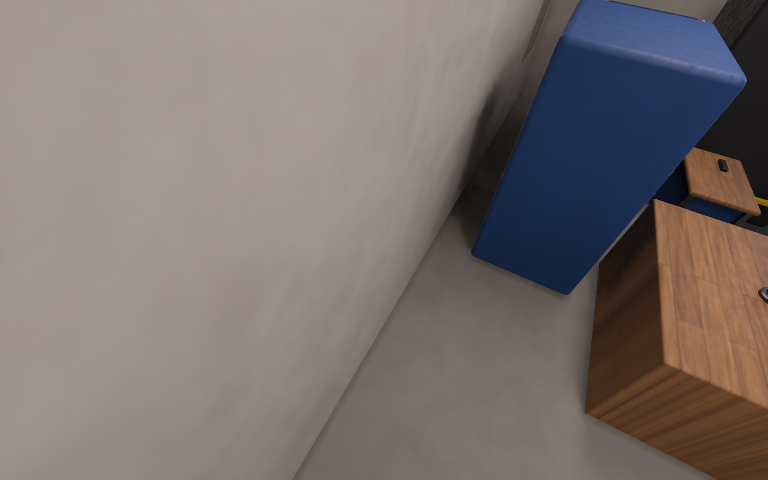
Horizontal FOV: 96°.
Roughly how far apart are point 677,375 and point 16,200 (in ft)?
8.473

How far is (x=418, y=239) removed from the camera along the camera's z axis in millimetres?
2696

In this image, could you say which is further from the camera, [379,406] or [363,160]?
[379,406]

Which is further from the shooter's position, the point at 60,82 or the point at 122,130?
the point at 122,130

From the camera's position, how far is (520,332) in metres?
2.873

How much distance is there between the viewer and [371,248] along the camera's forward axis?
5.354ft

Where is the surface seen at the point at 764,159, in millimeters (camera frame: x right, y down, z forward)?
(4012, -849, 3688)

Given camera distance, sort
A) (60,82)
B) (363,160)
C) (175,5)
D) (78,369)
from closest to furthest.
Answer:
(60,82), (175,5), (78,369), (363,160)

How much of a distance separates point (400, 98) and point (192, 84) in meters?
0.840

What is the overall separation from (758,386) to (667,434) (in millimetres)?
631

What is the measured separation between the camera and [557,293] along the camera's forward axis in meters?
3.183

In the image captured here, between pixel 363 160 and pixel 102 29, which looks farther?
pixel 363 160

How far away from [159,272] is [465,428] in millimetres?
2323

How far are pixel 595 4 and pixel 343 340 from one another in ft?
9.688

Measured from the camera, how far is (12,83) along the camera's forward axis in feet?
1.079

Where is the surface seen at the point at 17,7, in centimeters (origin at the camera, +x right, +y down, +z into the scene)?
(-32.7, -20.8, 31.2)

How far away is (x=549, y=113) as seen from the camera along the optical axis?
2.256 m

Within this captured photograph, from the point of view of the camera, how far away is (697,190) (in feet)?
10.329

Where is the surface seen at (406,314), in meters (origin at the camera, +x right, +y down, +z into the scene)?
(0.186, 0.616, 2.891)

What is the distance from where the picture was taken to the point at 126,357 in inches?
22.90

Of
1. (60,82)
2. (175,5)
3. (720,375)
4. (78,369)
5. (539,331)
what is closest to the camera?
(60,82)

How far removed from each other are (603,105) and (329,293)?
197.1cm

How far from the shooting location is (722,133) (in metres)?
3.713
